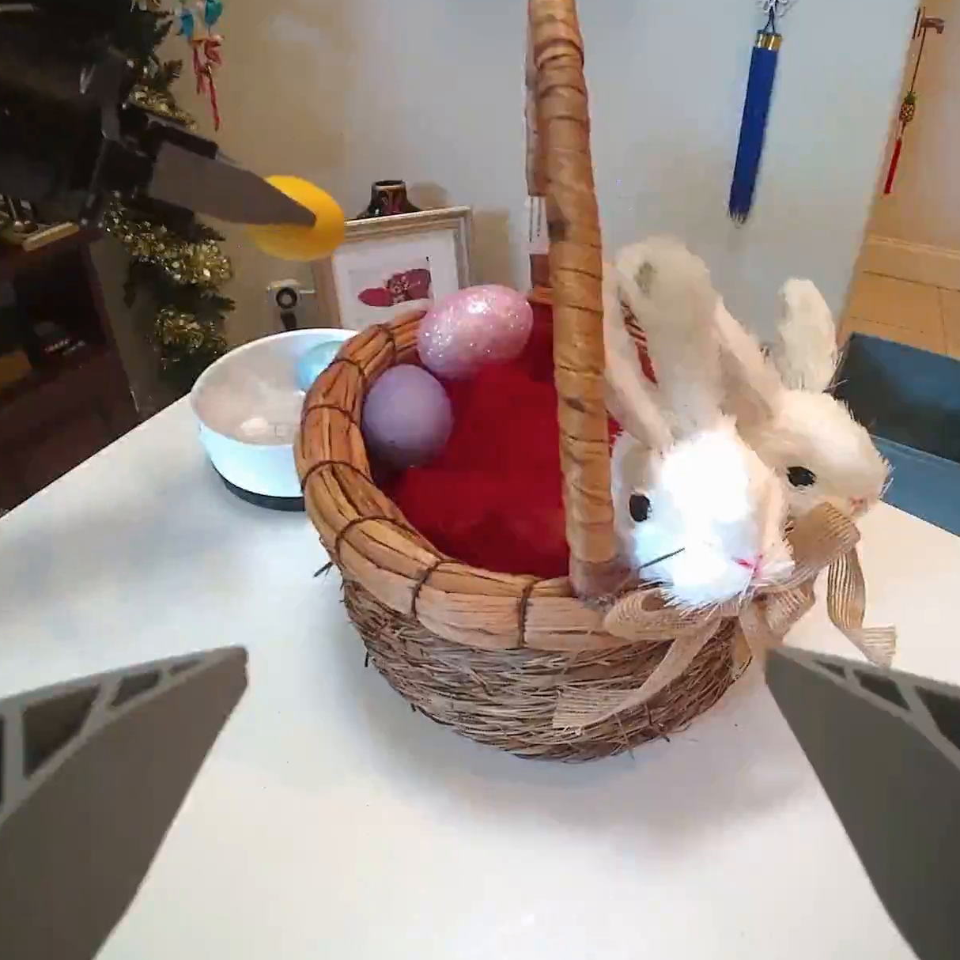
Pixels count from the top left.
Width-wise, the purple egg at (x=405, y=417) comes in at 4.1 cm.
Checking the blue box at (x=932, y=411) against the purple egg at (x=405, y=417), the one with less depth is the purple egg.
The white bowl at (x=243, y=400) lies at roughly 51.4 cm from the camera.
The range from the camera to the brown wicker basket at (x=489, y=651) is 25.8 cm.
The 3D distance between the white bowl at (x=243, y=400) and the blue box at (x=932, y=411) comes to 149.4 cm.
